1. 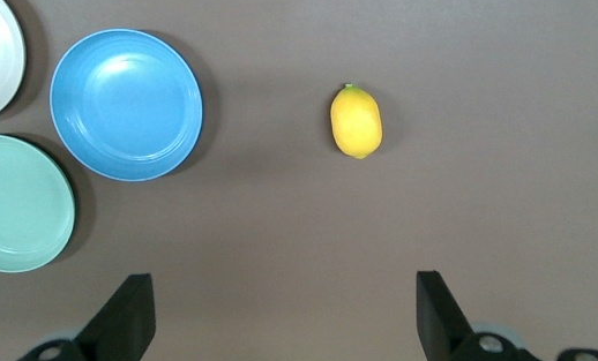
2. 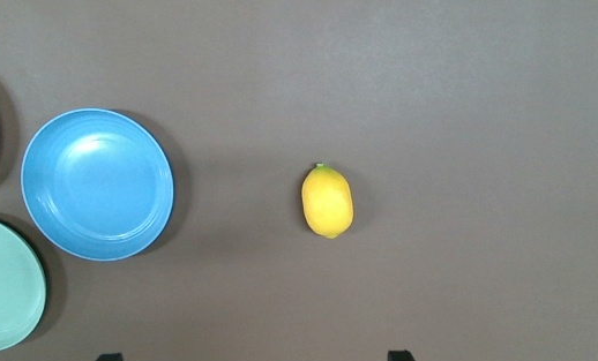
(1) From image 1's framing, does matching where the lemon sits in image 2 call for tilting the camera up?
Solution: yes
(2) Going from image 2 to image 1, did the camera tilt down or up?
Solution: down
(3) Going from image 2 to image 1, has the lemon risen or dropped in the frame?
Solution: risen
